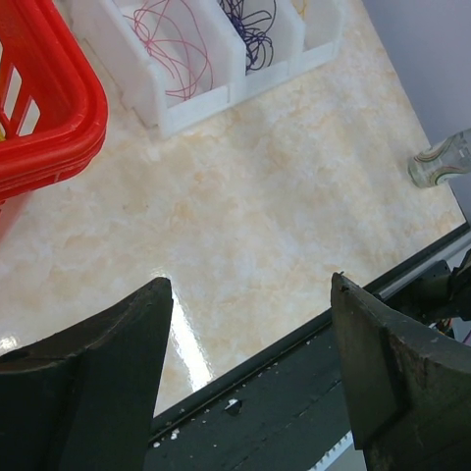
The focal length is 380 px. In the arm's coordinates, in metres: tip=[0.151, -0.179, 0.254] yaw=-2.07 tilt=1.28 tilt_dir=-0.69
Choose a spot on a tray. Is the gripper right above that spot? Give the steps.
Tray: at (175, 109)
Where the gripper would land: (113, 337)
Error right in the picture ≈ 0.027 m
Error up in the picture ≈ 0.231 m
Picture right, in the arm's axes = (cos(yaw), sin(yaw)) = (cos(-2.07), sin(-2.07)) = (-0.479, -0.878)
Picture up, in the arm's axes = (-sin(yaw), cos(yaw)) = (0.878, -0.479)
Move = error right × picture right + error up × picture up = 0.027 × (-0.479, -0.878) + 0.231 × (0.878, -0.479) = (0.190, -0.134) m
Target = tip + move = (0.151, -0.179) + (0.190, -0.134) = (0.341, -0.313) m
Distance to move = √(0.190² + (-0.134)²) = 0.232 m
Lined up (within 0.02 m)? 0.232 ≥ 0.02, so no
